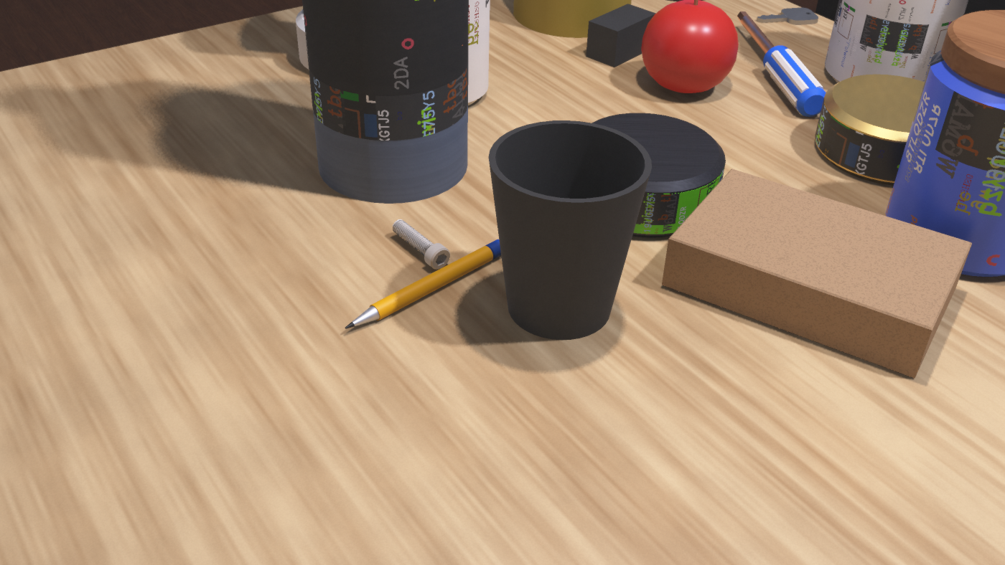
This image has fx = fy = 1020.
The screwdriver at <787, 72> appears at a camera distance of 0.68 metres.
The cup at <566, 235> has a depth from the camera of 0.43 metres.
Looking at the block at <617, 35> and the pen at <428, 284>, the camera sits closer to the pen.
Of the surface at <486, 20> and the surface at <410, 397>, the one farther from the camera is the surface at <486, 20>.
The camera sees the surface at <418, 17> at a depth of 0.51 metres.
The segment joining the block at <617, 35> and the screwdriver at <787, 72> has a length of 0.12 metres.
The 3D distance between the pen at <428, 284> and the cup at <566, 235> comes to 0.09 metres.
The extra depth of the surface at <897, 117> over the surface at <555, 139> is 0.11 metres.
